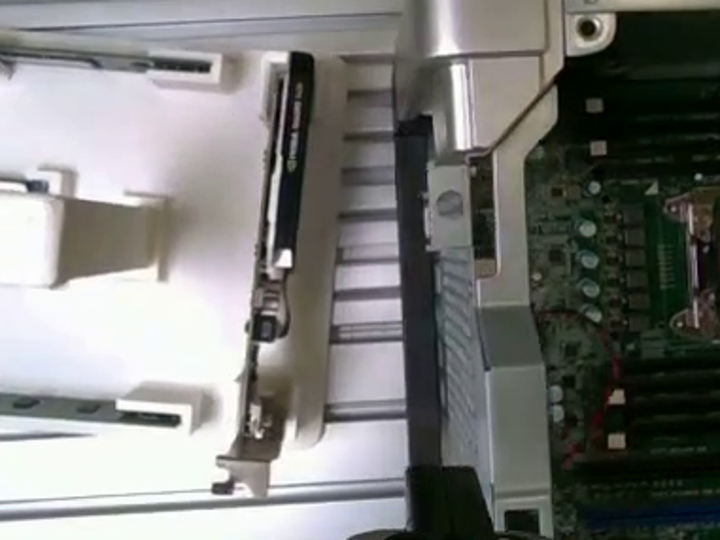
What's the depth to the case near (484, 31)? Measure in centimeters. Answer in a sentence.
That's 20.5 cm.

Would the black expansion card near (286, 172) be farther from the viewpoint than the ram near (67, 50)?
No

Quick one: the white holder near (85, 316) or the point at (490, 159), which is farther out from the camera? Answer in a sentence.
My answer is the white holder near (85, 316).

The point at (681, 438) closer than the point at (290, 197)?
No

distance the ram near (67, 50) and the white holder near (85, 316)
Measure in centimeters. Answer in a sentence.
I'd say 12.9 cm.

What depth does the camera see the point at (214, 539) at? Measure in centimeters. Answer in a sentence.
The depth is 38.5 cm.

